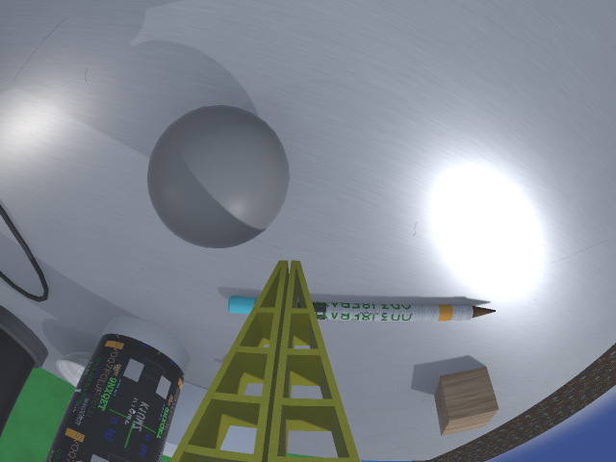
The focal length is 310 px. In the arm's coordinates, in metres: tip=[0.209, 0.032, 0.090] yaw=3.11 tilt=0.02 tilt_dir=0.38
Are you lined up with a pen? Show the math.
Pen: at (376, 311)
Where the gripper would land: (297, 227)
Gap right in the image: about 0.037 m
Gap up in the image: about -0.044 m
Image right, in the arm's axes = (cos(yaw), sin(yaw)) = (cos(3.11), sin(3.11)) = (-1.000, 0.032)
Image up, in the arm's axes = (-sin(yaw), cos(yaw)) = (-0.032, -1.000)
Move = gap right * image right + gap up * image up = 0.037 * (-1.000, 0.032) + (-0.044) * (-0.032, -1.000) = (-0.036, 0.045) m
Target = tip + move = (0.209, 0.032) + (-0.036, 0.045) = (0.173, 0.077) m
Length of the move = sqrt((-0.036)^2 + 0.045^2) = 0.058 m
Lined up (within 0.02 m)? 0.058 >= 0.02, so no
